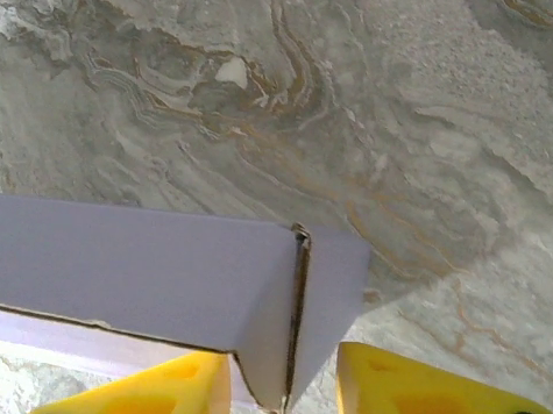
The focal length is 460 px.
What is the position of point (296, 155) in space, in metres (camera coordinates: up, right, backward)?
(0.029, 0.011, -0.254)

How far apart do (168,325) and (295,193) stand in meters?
0.162

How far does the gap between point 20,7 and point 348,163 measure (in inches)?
10.74

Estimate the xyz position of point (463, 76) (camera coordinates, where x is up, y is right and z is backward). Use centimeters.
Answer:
(6.9, 9.8, -23.6)

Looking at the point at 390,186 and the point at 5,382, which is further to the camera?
the point at 5,382

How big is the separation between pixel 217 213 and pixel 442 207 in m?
0.122

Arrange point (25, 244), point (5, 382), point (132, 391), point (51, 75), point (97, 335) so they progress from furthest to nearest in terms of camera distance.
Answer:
point (51, 75) > point (5, 382) > point (25, 244) > point (97, 335) > point (132, 391)

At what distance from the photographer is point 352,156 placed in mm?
245

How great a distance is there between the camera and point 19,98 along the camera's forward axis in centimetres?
31.6

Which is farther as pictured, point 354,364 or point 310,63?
point 310,63

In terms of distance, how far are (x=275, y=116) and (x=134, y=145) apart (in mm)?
92

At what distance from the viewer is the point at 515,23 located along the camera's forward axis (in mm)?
232

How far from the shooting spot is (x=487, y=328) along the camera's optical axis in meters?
0.214

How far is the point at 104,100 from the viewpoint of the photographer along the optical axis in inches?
11.63

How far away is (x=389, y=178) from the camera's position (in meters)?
0.238

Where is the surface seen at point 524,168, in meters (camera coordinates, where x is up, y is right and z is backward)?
(0.019, 0.122, -0.221)

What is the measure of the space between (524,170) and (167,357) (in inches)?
7.69

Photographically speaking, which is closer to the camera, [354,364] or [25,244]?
[354,364]

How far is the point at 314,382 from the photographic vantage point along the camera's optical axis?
0.759ft

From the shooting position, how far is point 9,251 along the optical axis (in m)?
0.122

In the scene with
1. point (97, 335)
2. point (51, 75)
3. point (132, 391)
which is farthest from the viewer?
point (51, 75)

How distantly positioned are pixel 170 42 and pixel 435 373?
0.268m

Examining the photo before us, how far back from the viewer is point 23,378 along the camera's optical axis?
10.98 inches
